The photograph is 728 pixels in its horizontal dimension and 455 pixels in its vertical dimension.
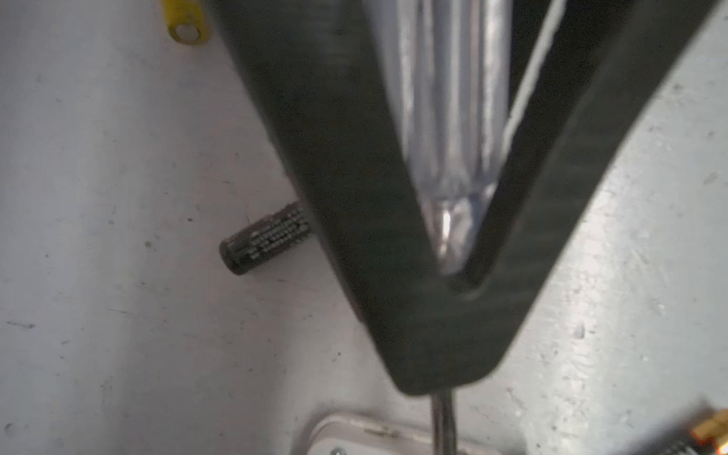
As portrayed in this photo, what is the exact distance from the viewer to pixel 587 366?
8.8 cm

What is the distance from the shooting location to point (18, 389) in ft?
0.366

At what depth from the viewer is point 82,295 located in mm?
113

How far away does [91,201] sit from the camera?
0.117m

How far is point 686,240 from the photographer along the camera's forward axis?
0.293ft

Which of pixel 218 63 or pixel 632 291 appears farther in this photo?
pixel 218 63

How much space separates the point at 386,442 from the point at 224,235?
7.3 cm

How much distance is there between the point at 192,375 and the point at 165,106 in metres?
0.076

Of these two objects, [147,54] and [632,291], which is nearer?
[632,291]

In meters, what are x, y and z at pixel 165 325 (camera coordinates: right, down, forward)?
(-0.058, 0.028, 0.107)

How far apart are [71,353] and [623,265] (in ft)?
0.533

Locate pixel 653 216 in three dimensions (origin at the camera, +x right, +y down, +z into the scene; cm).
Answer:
(8.0, -0.3, 9.2)

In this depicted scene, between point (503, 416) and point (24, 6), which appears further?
point (24, 6)

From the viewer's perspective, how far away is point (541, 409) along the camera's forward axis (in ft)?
0.288

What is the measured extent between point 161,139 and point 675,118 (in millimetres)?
148

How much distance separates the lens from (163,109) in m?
0.117

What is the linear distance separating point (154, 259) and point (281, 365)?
49mm

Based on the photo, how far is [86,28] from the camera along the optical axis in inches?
4.91

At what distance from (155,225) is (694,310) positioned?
155mm

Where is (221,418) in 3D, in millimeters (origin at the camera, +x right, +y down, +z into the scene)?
(-41, 53, 101)

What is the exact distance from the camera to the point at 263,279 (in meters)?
0.105
